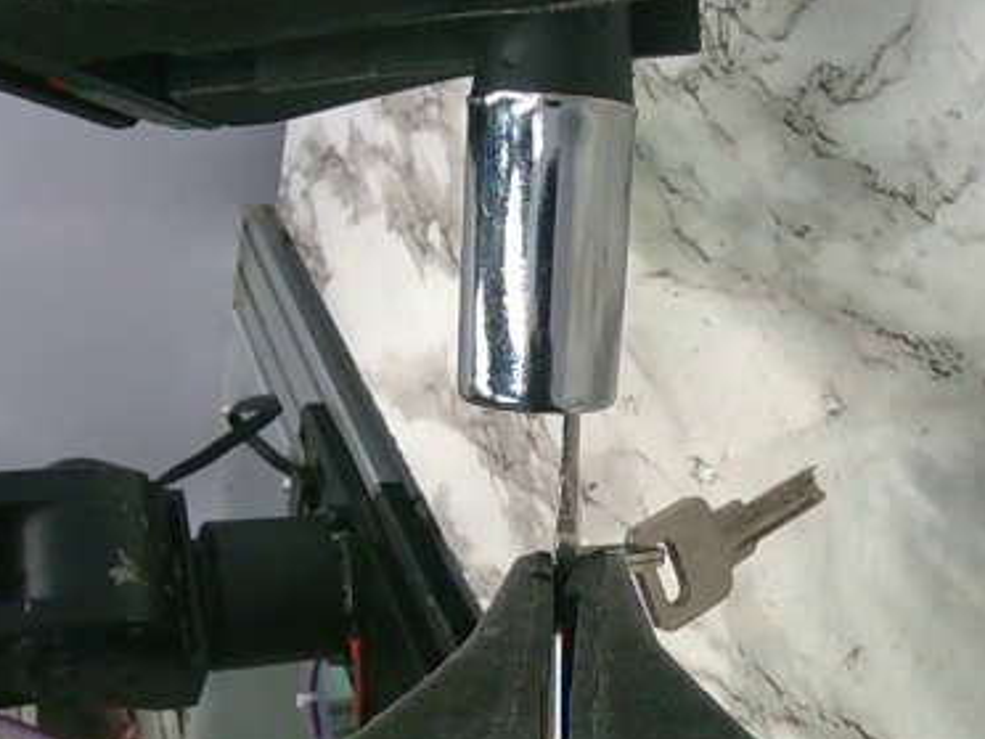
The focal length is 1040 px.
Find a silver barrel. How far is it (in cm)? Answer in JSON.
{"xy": [546, 152], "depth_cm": 12.5}
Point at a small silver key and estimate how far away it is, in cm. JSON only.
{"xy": [705, 541], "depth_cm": 15.5}
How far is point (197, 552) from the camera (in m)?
0.41
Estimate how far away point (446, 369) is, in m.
0.37
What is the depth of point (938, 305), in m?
0.18
